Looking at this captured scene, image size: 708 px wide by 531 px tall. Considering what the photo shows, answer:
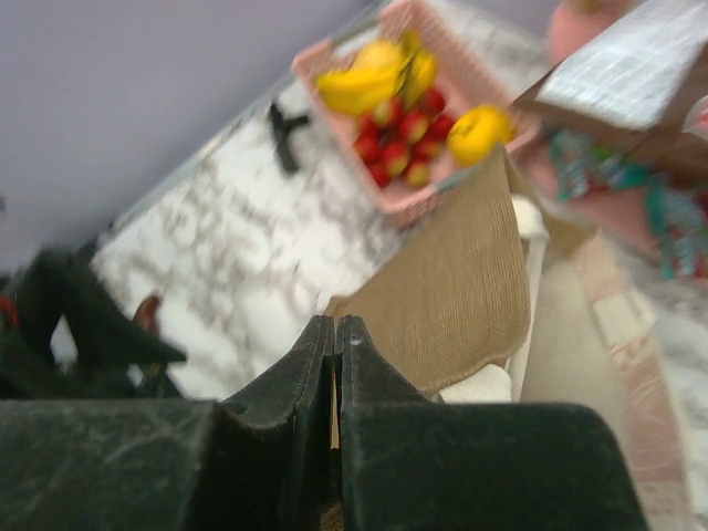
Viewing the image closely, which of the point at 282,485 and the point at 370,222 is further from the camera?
the point at 370,222

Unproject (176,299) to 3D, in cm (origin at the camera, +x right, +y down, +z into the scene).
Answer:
(-25.2, 4.4, 60.5)

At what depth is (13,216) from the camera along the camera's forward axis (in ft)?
1.942

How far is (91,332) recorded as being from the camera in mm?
312

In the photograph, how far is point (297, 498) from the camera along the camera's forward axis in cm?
6.3

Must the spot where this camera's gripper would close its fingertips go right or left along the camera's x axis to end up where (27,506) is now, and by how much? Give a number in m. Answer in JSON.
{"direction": "left", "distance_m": 0.017}

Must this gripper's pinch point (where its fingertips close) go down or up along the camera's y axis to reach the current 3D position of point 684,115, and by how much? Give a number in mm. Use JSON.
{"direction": "up", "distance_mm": 113}

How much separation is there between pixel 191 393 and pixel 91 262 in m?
0.274

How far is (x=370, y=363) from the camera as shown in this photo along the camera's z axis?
9.7cm

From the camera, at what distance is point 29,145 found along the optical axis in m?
0.547

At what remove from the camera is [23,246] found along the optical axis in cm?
62.8

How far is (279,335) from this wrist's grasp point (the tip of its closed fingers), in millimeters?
427

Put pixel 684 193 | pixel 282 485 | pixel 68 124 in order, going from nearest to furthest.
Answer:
pixel 282 485, pixel 684 193, pixel 68 124

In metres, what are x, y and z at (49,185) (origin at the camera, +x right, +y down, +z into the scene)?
(-0.429, -0.115, 0.598)

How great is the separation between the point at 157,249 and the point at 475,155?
18.36 inches

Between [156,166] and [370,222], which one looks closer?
[370,222]

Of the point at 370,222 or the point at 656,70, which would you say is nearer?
the point at 656,70

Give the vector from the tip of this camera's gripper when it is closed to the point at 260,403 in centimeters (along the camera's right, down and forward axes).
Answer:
(-1.0, 0.4, -7.5)

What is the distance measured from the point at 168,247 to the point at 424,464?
2.204 feet

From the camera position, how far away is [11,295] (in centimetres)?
25.2

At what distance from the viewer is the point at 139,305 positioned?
1.948 ft

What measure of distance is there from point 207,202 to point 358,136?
253 millimetres

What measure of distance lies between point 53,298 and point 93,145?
0.401 m

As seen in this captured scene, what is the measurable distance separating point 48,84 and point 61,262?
363 mm

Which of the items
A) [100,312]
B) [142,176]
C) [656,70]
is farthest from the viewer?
[142,176]

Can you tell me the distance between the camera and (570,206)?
530 mm

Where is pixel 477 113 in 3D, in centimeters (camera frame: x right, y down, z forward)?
(15.0, -19.2, 53.8)
